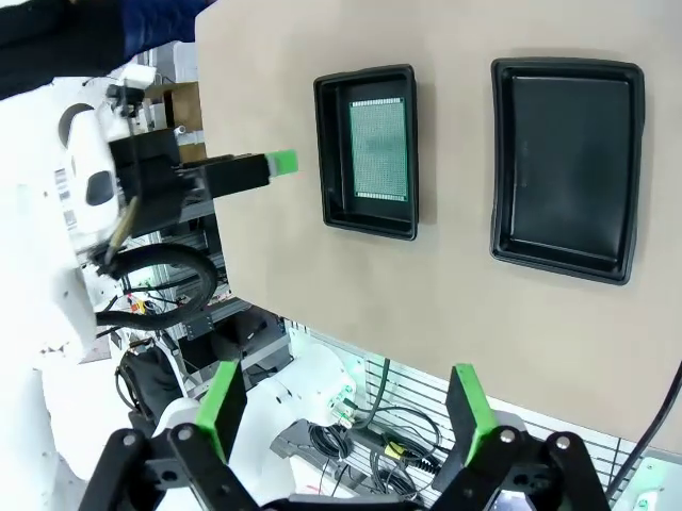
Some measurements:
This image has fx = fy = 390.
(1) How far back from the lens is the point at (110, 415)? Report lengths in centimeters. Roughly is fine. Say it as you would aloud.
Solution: two hundred thirty-seven centimetres
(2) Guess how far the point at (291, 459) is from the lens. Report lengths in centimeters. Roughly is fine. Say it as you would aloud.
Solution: one hundred fifteen centimetres
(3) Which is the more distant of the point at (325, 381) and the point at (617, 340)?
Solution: the point at (325, 381)
